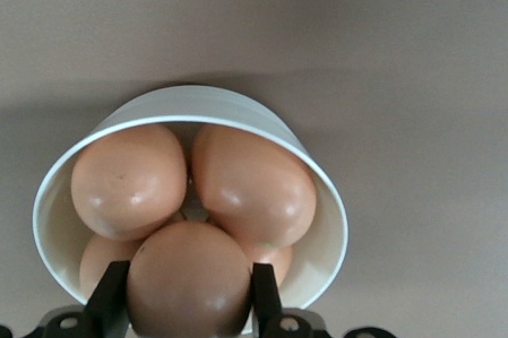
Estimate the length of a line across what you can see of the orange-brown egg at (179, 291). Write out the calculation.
Actual size ≈ 3.8 cm
Edges: (127, 290), (248, 293)
Apparent size = sqrt((248 - 127)^2 + (293 - 290)^2) = 121 px
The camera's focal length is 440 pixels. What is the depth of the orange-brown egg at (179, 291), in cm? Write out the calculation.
Depth = focal length * actual size / apparent size = 440 * 3.8 / 121 = 13.8 cm
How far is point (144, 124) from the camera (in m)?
0.159
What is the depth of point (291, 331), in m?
0.112
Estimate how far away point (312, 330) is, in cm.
11.6
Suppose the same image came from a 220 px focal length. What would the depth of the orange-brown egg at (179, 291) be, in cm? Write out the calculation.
Depth = focal length * actual size / apparent size = 220 * 3.8 / 121 = 6.9 cm
